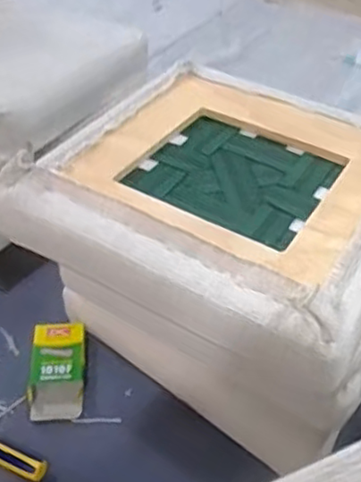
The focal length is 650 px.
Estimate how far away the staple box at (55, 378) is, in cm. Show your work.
Edge pixels: (57, 323), (57, 421)
Real size ≈ 14.6 cm
Size in pixels = 421 - 323 = 98 px
Depth = focal length × real size / size in pixels = 650 × 14.6 / 98 = 96.8 cm
